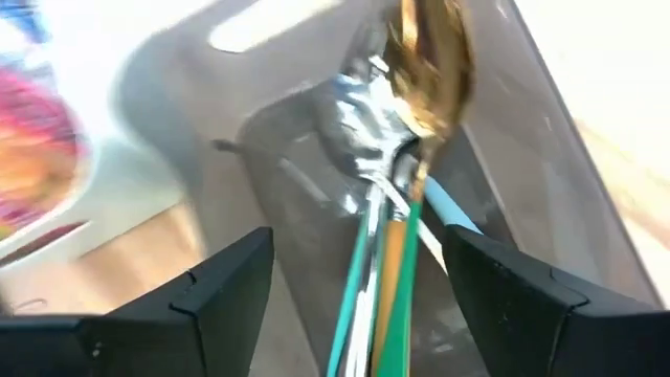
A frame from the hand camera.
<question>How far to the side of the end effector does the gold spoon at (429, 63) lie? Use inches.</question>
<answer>right: 1.1 inches</answer>
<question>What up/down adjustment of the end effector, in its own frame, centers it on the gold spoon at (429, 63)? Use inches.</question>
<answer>up: 2.1 inches</answer>
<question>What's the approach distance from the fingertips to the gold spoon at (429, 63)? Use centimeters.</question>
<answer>4.5 centimeters</answer>
